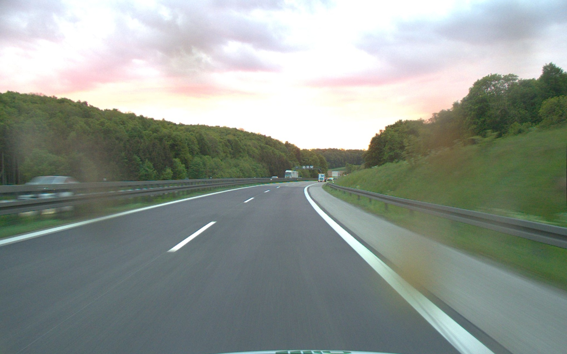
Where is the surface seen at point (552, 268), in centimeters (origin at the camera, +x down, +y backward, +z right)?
(136, -721, 401)

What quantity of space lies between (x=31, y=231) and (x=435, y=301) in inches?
417

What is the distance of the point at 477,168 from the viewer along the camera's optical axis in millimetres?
22950

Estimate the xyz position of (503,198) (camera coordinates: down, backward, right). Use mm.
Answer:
(775, -16128, 7284)

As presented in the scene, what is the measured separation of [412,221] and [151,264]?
920cm

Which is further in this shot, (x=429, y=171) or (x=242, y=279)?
(x=429, y=171)

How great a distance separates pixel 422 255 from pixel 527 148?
14026 mm

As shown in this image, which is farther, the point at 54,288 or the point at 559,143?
the point at 559,143

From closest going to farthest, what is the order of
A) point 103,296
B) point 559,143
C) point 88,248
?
point 103,296 < point 88,248 < point 559,143

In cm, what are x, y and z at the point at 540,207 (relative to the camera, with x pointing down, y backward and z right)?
(88, -1315, 695)

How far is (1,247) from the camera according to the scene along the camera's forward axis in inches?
384

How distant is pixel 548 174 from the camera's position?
49.7ft

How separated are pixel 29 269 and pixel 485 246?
8324 mm

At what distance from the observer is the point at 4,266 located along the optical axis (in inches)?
308

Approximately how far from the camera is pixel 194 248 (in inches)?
391

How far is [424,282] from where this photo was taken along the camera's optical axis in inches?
278

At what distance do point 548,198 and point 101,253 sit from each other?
11520mm

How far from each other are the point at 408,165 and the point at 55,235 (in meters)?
28.5

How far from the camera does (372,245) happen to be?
1079cm

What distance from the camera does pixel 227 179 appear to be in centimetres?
5344

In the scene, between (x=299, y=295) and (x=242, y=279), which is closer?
(x=299, y=295)

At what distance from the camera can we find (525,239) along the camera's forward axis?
9.00 meters

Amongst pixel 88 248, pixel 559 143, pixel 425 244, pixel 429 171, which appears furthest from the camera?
pixel 429 171
